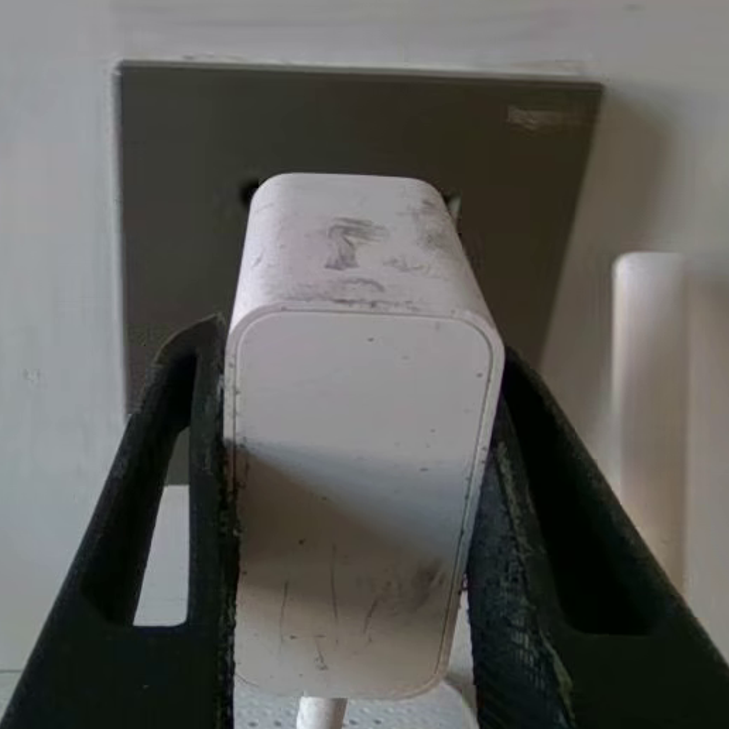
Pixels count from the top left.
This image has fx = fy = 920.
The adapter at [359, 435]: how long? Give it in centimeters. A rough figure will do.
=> About 7 centimeters, I think.
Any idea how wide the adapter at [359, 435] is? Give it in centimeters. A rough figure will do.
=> I'd put it at 3 centimeters.
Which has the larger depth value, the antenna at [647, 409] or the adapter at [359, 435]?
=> The antenna lies farther out.
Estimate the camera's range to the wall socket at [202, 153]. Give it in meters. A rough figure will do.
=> Close to 0.17 meters.
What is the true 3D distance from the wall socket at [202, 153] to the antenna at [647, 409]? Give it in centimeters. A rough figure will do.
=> They're about 11 centimeters apart.
